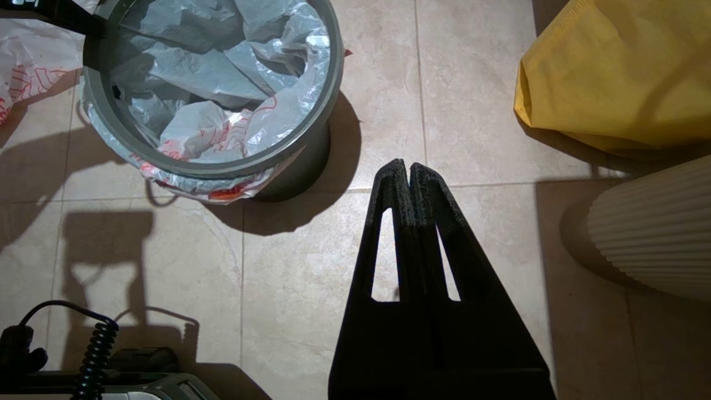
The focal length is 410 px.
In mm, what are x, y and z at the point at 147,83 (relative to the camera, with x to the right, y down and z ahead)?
(-240, -135, 471)

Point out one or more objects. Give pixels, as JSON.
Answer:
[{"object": "bin", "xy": [299, 164]}]

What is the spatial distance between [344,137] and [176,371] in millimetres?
447

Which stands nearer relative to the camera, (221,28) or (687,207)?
(687,207)

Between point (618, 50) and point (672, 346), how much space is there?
0.473 m

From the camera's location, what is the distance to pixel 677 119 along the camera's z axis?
0.463 m

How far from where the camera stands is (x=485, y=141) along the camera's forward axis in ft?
2.210

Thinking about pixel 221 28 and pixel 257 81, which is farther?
pixel 257 81

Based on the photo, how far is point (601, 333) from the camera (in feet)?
2.032

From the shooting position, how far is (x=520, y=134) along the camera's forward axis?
0.672m

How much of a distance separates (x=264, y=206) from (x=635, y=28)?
0.569 meters

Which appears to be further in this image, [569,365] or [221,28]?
[569,365]

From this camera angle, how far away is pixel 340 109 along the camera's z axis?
2.291ft

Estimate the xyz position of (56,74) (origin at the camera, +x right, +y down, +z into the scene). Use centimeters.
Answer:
(-51.0, -21.4, 69.9)

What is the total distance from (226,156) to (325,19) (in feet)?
0.588

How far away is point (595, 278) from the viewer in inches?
24.92

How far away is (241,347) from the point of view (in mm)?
647

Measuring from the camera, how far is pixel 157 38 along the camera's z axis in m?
0.481
